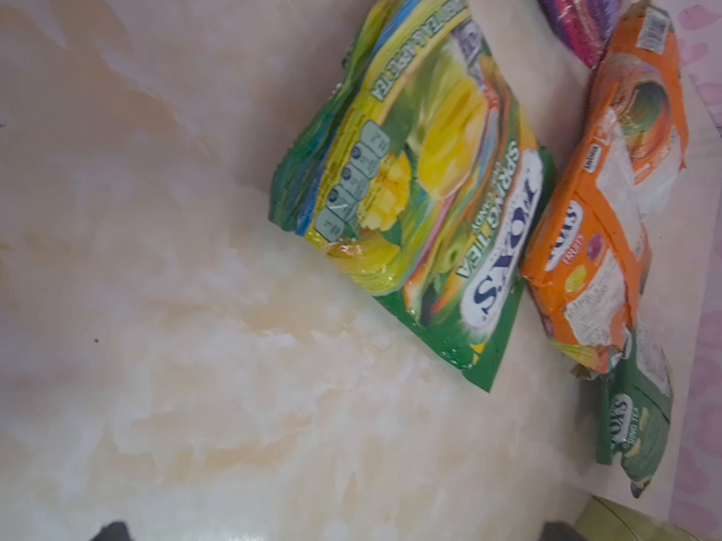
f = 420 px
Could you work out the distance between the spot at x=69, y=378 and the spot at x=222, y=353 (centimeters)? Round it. Estimated: 5 cm.
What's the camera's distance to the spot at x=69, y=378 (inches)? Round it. It's about 5 in away.
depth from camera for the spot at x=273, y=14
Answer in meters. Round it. Roughly 0.16 m.
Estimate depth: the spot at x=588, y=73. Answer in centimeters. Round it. The camera is 33 cm from the spot at x=588, y=73.
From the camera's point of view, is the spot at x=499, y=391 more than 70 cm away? no
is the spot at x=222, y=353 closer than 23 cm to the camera yes
